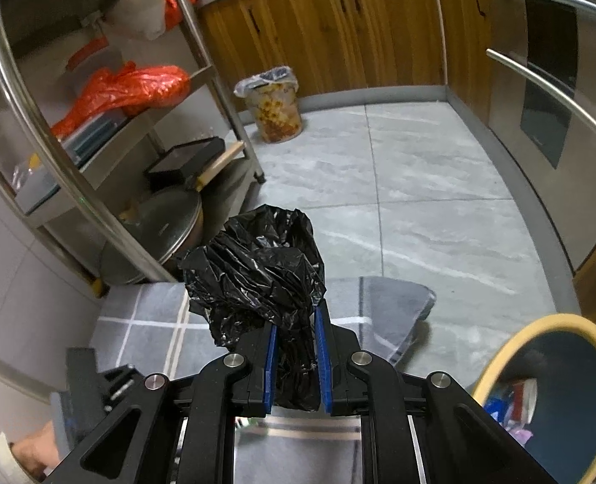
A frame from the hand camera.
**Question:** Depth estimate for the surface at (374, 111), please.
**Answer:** 110.6 centimetres

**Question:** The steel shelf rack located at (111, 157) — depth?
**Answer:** 32.2 centimetres

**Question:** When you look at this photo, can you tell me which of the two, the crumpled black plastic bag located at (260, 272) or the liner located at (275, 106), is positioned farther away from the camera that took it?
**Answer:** The liner

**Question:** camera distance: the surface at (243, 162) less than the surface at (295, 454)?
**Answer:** No

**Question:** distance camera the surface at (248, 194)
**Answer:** 91.8 centimetres

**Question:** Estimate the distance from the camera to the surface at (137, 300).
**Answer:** 40.3 centimetres

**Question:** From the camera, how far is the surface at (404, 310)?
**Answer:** 33.9 centimetres

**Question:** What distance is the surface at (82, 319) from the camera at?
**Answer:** 54.5 centimetres

